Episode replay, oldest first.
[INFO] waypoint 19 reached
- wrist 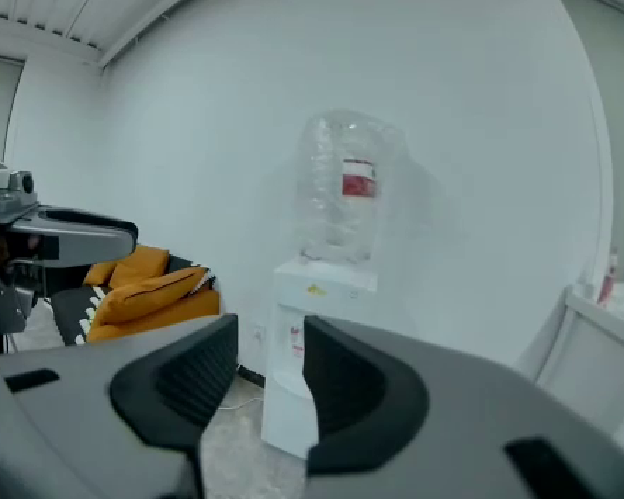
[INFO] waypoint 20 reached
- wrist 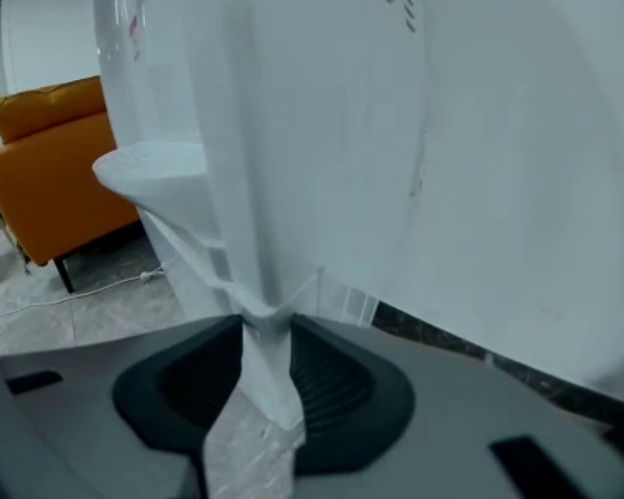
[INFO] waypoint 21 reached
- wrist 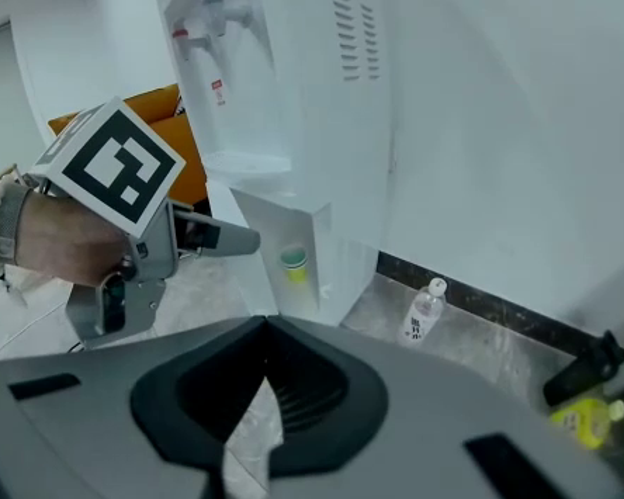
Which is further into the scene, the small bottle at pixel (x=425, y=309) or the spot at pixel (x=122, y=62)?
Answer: The spot at pixel (x=122, y=62).
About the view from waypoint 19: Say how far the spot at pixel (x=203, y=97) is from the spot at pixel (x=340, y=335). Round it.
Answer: 140 cm.
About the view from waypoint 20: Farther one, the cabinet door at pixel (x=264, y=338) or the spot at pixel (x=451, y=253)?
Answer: The spot at pixel (x=451, y=253).
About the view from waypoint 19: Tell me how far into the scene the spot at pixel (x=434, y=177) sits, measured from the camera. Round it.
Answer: 71 cm.
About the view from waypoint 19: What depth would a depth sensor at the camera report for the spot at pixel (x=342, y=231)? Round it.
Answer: 61 cm.
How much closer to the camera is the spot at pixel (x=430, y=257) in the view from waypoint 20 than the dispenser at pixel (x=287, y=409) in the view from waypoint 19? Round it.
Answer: 37 cm.
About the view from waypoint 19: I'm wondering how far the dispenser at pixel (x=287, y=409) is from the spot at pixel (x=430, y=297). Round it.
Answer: 66 cm.
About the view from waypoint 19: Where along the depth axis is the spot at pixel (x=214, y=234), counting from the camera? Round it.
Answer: 104 cm.
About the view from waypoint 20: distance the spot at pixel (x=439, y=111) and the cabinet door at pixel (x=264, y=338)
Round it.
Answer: 30 cm.
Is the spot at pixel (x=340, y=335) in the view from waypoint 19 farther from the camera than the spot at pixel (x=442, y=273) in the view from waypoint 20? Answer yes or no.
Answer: No.
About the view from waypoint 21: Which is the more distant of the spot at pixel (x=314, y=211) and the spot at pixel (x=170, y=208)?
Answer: The spot at pixel (x=314, y=211).
